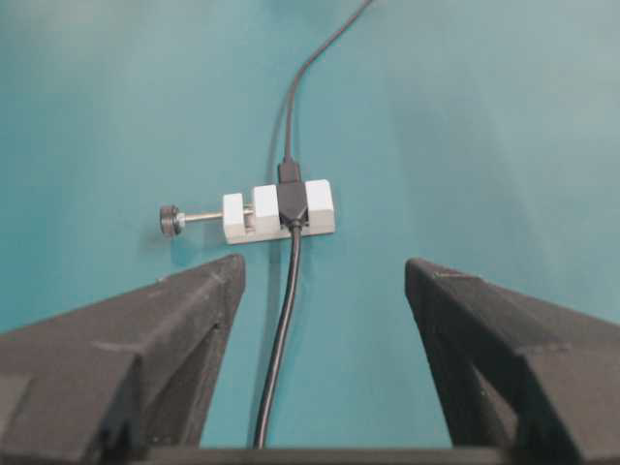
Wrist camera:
How much distance separates the camera from the spot at pixel (369, 176)? Report lengths in centimetres.
37.3 cm
which of the spot at pixel (566, 255) and the spot at pixel (361, 126) does the camera see from farther away
the spot at pixel (361, 126)
Tell which is farther away: the spot at pixel (138, 449) or the spot at pixel (218, 446).
the spot at pixel (218, 446)
I want to know how far the spot at pixel (320, 102) is from the camera. Report lengths in centimetres.
42.7 cm
